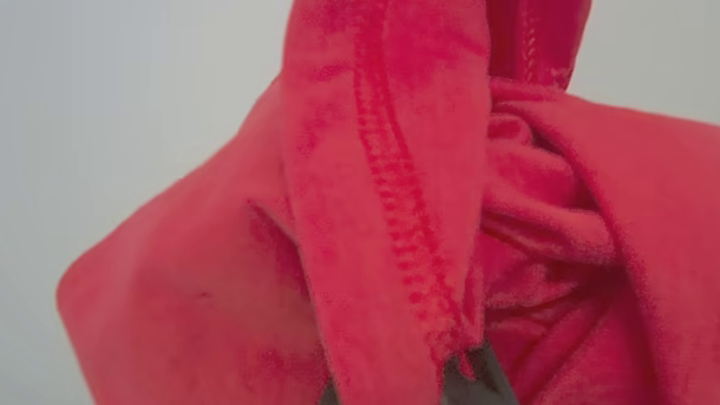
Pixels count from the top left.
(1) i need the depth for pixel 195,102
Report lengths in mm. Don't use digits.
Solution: four hundred seventy-five millimetres
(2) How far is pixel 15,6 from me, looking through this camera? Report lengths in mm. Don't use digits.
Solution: four hundred forty-two millimetres
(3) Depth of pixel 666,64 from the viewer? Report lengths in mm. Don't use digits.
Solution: four hundred forty-six millimetres
